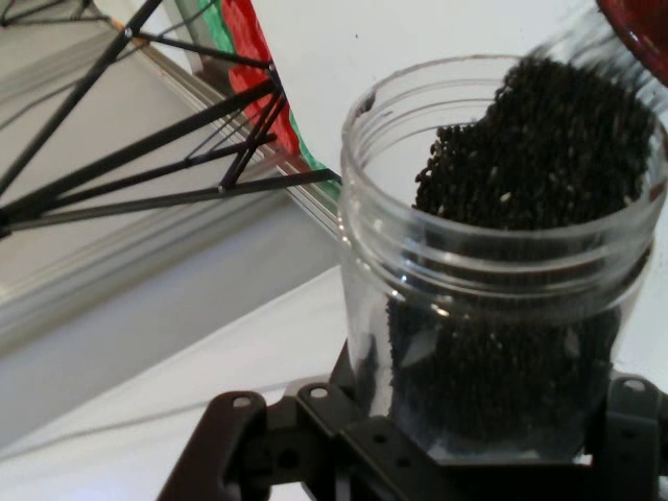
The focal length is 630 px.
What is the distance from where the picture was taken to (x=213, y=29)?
3.718 ft

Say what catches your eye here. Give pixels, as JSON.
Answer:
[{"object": "jar", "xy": [501, 271]}]

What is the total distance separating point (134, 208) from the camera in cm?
78.0

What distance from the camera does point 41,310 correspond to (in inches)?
39.79

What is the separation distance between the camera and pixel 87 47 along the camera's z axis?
2.342m

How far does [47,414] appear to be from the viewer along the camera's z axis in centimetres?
85.5

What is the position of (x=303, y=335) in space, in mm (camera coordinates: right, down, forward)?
(-42, 115, 851)

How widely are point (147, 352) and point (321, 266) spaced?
0.918 ft

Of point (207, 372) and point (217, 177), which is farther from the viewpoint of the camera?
point (217, 177)

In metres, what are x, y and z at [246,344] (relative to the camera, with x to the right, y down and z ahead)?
(-0.120, 0.130, 0.865)

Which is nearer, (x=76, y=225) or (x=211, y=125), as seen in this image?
(x=76, y=225)

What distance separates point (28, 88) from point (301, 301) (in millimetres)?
1676

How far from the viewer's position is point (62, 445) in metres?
0.805

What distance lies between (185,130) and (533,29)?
612 millimetres

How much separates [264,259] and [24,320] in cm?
38.7

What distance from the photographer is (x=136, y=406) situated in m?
0.826

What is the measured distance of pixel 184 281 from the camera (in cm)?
101.2

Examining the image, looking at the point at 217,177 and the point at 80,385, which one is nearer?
the point at 80,385
